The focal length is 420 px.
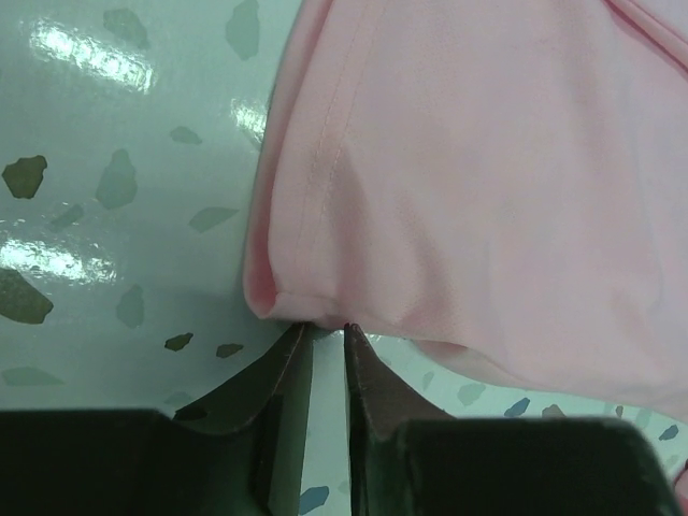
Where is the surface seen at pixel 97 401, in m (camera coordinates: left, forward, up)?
(0.080, 0.130, -0.044)

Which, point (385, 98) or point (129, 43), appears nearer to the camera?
point (129, 43)

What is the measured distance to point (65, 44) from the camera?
106mm

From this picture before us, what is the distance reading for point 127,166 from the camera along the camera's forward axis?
11.8 cm

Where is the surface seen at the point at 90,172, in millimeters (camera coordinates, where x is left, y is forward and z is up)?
(72, 115, 25)

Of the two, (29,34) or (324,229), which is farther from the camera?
(324,229)

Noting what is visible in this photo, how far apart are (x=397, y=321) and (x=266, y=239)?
0.06 m

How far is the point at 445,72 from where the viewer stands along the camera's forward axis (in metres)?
0.15

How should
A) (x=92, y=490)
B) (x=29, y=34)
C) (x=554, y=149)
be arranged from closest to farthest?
(x=92, y=490) < (x=29, y=34) < (x=554, y=149)

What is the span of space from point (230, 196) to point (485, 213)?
0.325 feet

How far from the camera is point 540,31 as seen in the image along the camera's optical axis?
0.16 metres

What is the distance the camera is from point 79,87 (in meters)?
0.11

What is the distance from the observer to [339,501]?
0.18 metres

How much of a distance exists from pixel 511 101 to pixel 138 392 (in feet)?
0.56

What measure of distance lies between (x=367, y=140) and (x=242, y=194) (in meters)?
0.04

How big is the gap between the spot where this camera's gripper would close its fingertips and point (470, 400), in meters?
0.09

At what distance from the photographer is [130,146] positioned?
0.12 metres

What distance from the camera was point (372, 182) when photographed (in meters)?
0.14

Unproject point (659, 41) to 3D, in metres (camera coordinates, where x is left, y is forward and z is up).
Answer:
(-0.135, 0.182, 0.096)

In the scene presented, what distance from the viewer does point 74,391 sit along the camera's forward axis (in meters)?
0.13

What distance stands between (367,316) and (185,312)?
6.1 cm

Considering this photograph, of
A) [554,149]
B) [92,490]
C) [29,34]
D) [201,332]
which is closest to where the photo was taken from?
[92,490]

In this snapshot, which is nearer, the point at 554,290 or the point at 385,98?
the point at 385,98

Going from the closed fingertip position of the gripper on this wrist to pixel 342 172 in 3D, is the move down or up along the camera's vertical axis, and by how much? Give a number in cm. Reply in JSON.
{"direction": "up", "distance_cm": 5.4}

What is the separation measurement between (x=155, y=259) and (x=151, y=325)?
21 millimetres

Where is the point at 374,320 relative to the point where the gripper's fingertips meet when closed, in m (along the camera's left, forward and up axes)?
(-0.017, 0.001, 0.003)

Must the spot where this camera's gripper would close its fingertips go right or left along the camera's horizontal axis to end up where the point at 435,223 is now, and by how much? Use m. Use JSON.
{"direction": "right", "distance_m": 0.040}
